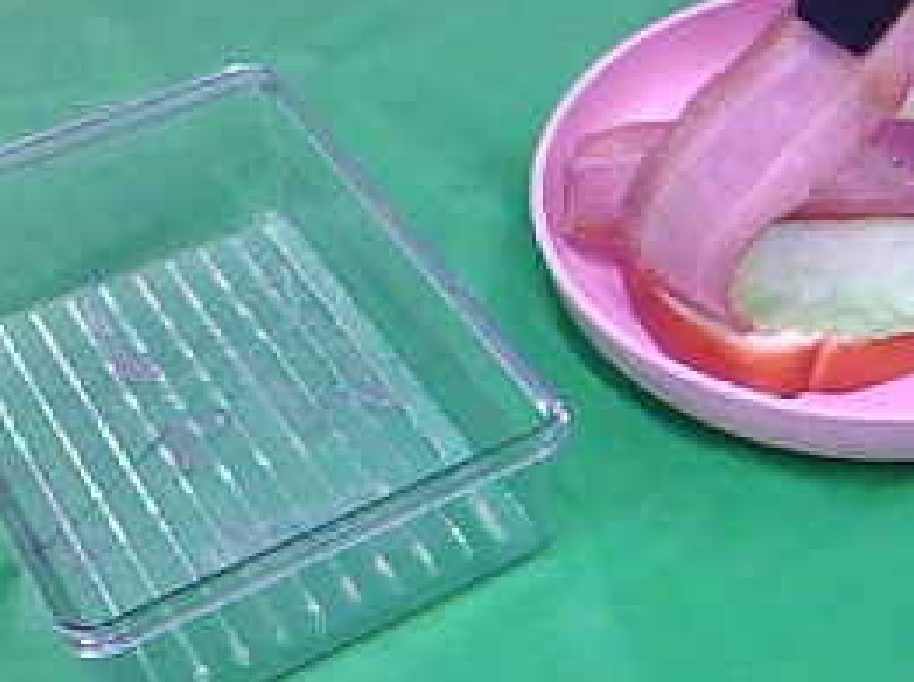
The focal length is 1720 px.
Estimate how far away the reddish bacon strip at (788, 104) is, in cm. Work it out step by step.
True size ≈ 4.0 cm
Endpoints: (734, 64), (852, 152)
Size in pixels = √((852 − 734)² + (152 − 64)²) = 147 px
Depth = focal length × true size / size in pixels = 1720 × 4.0 / 147 = 46.8 cm
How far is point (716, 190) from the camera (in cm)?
48.3
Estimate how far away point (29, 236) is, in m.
0.53
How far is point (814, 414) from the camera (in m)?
0.46
